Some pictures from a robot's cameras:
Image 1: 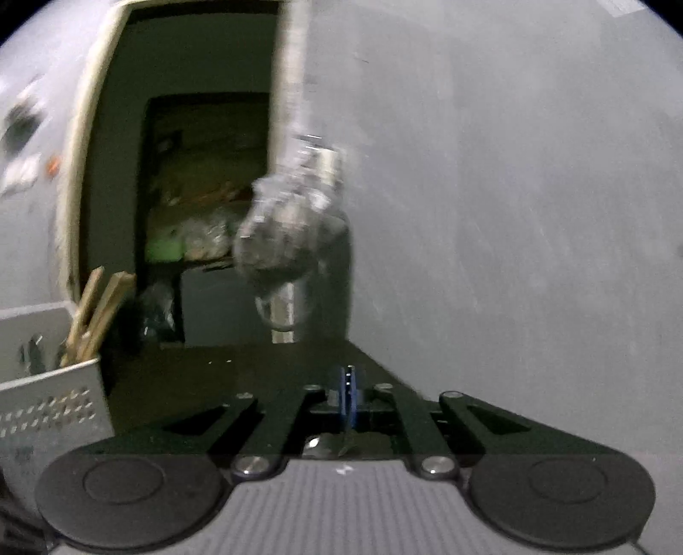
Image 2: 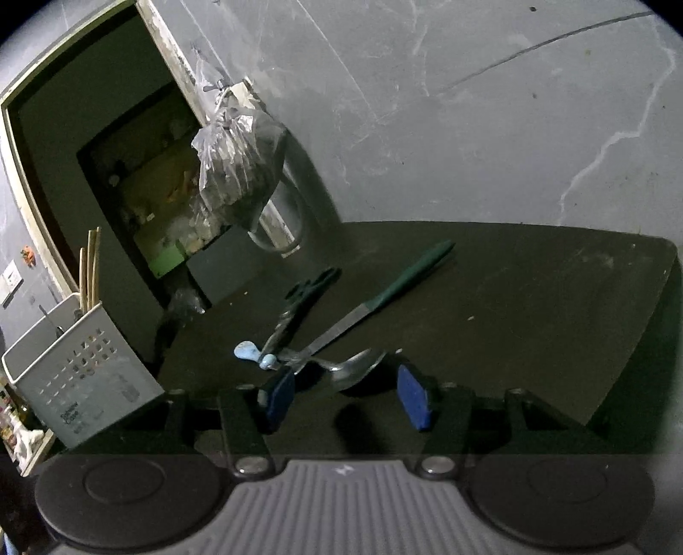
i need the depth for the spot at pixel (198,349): Roughly 46.1 cm.
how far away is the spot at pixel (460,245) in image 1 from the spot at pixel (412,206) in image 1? Roughly 12.8 cm.
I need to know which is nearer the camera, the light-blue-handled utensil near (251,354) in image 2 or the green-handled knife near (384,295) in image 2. The green-handled knife.
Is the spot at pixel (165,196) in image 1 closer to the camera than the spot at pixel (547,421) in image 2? No.
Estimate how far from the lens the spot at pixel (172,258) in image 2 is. Roughly 188.0 cm.
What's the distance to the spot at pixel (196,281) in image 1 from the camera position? Roughly 117.4 cm.
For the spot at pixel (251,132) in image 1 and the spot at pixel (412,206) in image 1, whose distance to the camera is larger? The spot at pixel (251,132) in image 1.
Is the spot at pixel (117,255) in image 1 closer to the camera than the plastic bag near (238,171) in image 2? No.
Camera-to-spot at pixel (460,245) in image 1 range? Roughly 37.1 cm.
